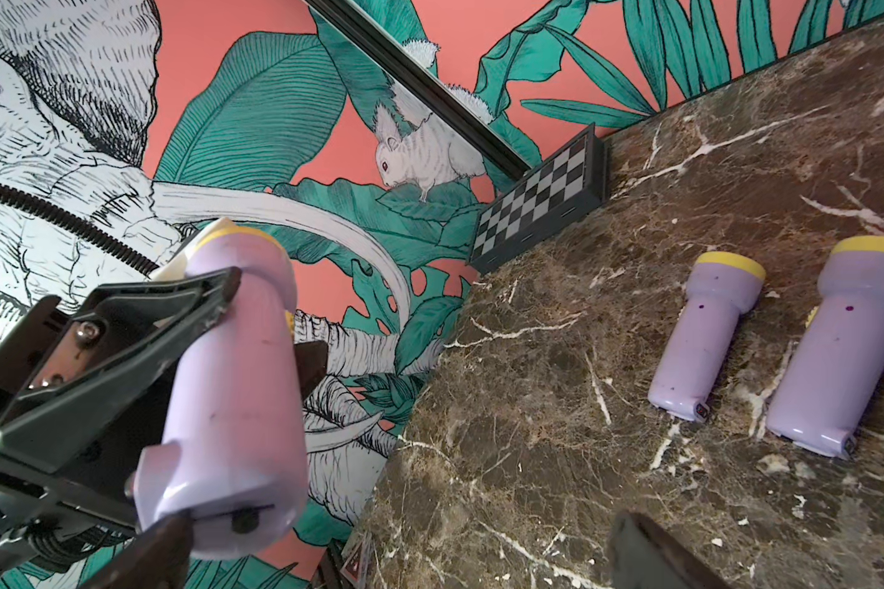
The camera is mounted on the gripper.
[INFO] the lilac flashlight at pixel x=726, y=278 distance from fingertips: 13.1 inches
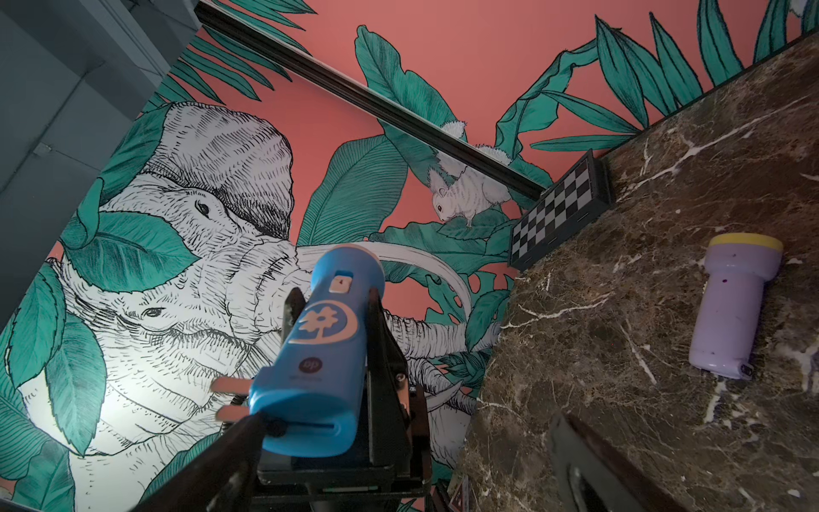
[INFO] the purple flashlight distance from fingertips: 13.7 inches
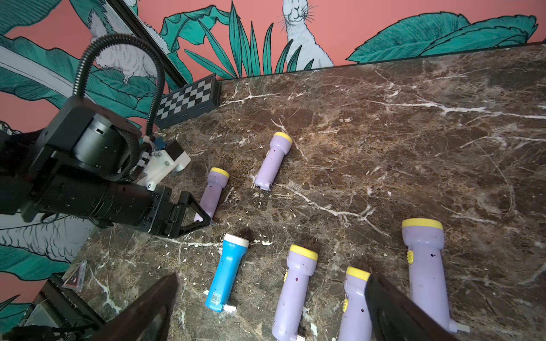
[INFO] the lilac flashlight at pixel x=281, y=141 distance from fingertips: 13.3 inches
